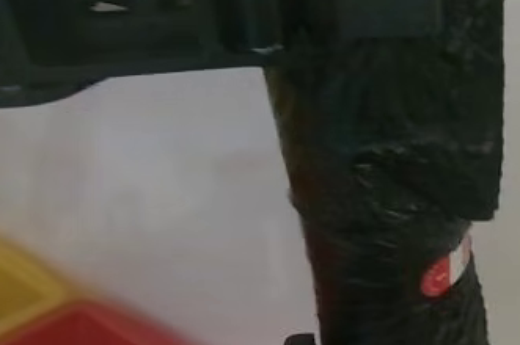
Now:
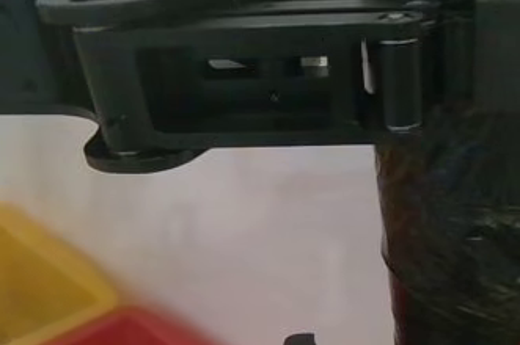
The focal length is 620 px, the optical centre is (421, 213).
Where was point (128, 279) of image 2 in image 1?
[75, 274]
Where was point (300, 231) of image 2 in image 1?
[239, 210]
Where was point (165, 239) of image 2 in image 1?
[109, 230]
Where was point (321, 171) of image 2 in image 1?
[254, 150]
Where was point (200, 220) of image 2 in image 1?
[141, 208]
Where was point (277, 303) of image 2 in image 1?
[223, 284]
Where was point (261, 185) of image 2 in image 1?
[198, 168]
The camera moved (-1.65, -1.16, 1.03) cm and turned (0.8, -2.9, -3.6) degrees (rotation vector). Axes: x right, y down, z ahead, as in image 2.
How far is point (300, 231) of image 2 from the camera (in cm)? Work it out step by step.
Match in image 1: (239, 210)
Lens distortion: small
Corrected for the turn = (239, 210) rotated by (-0.8, 2.9, 3.6) degrees = (273, 208)
Parallax in x = 273 - 300 = -27 px
Pixels from centre = 273 - 421 = -148 px
Depth = (focal length * move right - pixels from centre * move ahead) / parallax = (620 * (-1.65) - (-148) * 1.03) / (-27) = (-1023 - (-152.44)) / (-27) = -870.56 / (-27) = 32.2 cm
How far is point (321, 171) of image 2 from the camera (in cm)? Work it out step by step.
Match in image 1: (254, 150)
Lens distortion: small
Corrected for the turn = (254, 150) rotated by (-0.8, 2.9, 3.6) degrees = (291, 150)
Parallax in x = 291 - 321 = -30 px
Pixels from centre = 291 - 421 = -130 px
Depth = (focal length * move right - pixels from centre * move ahead) / parallax = (620 * (-1.65) - (-130) * 1.03) / (-30) = (-1023 - (-133.9)) / (-30) = -889.1 / (-30) = 29.6 cm
